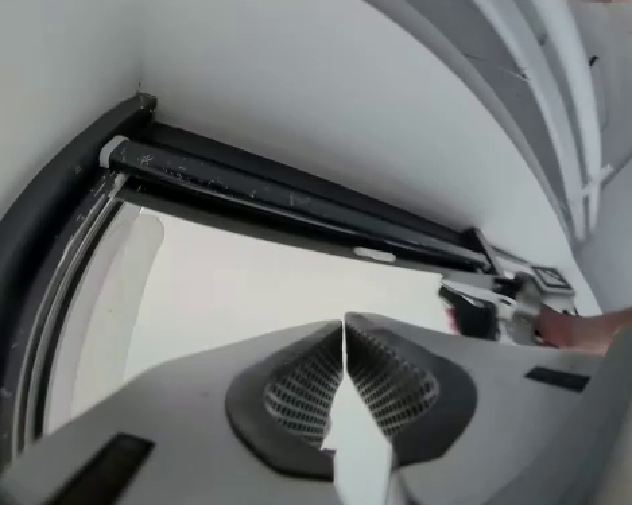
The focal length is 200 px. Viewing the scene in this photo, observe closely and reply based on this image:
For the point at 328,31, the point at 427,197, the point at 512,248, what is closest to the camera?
the point at 328,31

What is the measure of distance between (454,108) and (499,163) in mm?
216

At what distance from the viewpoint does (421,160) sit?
0.34 m

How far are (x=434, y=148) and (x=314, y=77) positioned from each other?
0.26 meters

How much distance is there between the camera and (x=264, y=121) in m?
0.28

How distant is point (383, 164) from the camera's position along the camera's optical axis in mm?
356

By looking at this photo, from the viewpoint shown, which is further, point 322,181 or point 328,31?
point 322,181

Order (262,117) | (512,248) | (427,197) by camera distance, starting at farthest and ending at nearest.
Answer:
(512,248) → (427,197) → (262,117)

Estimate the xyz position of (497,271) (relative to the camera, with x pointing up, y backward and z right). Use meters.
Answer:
(-0.074, -0.445, 0.503)

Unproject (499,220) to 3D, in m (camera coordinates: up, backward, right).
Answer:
(0.086, -0.518, 0.614)

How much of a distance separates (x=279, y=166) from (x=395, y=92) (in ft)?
0.77

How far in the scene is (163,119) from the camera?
0.862 ft

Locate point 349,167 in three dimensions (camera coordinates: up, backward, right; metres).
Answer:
(0.163, -0.362, 0.063)

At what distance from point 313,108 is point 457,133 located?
0.28 m

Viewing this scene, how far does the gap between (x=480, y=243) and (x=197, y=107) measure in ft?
2.48

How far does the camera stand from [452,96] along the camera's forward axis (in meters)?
0.23

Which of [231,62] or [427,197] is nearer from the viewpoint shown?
[231,62]

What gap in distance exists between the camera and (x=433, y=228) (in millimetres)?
495

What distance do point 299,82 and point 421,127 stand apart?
220 millimetres

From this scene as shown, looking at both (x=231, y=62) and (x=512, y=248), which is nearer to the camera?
(x=231, y=62)

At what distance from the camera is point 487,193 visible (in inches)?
16.27

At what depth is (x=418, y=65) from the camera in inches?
7.60

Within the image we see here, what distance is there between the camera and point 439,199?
0.44 metres
